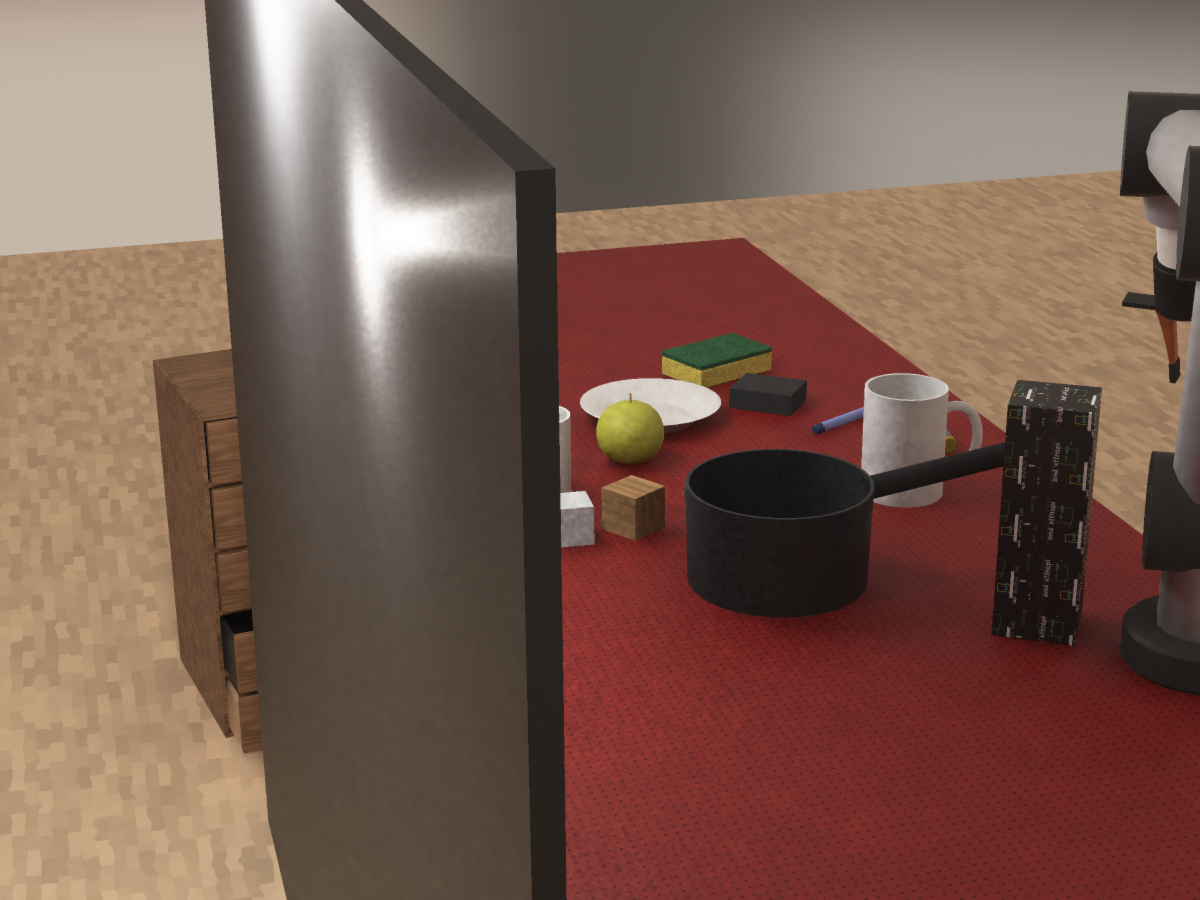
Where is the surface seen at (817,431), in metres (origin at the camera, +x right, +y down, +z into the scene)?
(0.238, -0.020, 2.171)

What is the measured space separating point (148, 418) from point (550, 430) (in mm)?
3924

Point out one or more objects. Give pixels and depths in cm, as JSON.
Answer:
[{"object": "block", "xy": [576, 519], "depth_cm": 188.8}, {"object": "plate", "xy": [659, 393], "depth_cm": 227.2}]

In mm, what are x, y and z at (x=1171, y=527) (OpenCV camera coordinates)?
(455, 62, 1580)

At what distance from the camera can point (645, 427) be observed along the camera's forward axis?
2061mm

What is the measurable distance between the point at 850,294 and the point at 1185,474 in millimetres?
4169

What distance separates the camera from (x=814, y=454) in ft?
6.104

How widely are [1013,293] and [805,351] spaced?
340.8 centimetres

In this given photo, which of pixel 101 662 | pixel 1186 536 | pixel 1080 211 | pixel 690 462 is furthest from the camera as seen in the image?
pixel 1080 211

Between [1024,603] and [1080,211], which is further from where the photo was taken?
[1080,211]

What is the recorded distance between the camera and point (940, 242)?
6.230 m

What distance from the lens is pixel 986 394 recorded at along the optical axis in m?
4.901

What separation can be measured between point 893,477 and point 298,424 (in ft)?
2.049

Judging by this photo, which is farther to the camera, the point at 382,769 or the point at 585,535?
the point at 585,535

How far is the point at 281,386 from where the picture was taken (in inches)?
85.39

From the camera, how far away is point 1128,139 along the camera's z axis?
6.046 feet

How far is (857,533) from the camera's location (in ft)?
5.750

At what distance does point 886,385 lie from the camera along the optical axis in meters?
2.016
